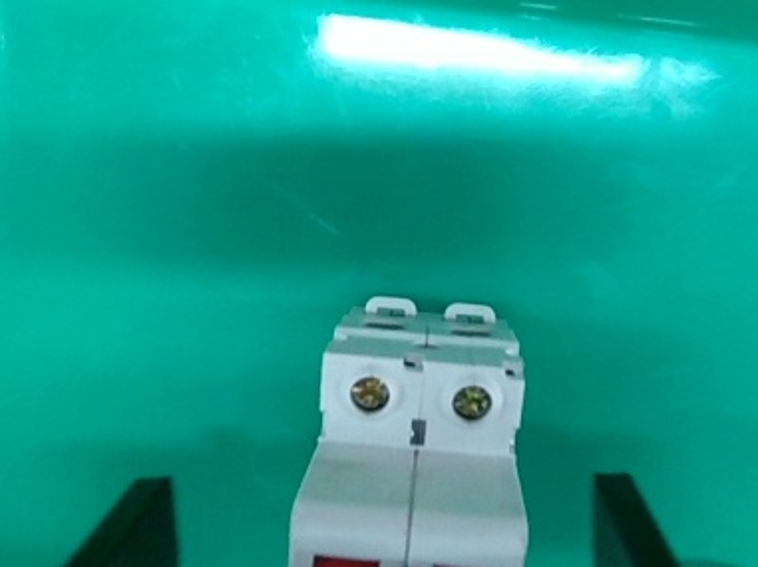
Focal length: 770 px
If the robot picked up the green tray at pixel 158,90, it would carry it to the breaker by moving it to the right in the frame.
In this shot, the vertical image direction of the breaker with respect to the green tray at pixel 158,90 is down.
